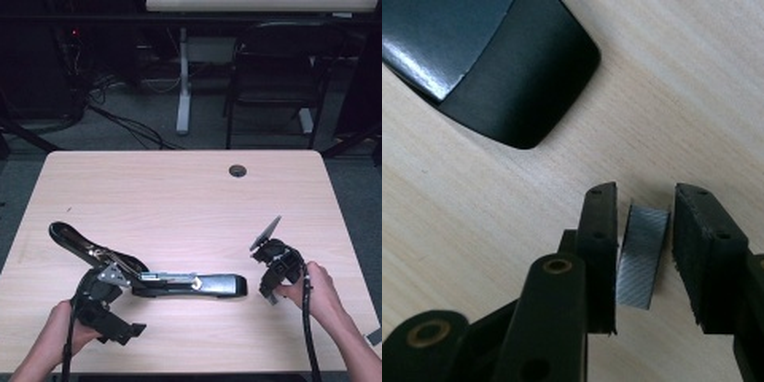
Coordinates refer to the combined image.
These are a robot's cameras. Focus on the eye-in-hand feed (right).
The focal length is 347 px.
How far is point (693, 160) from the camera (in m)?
0.11
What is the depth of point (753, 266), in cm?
7.0
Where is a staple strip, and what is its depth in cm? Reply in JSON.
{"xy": [642, 257], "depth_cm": 9.6}
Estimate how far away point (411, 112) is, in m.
0.12
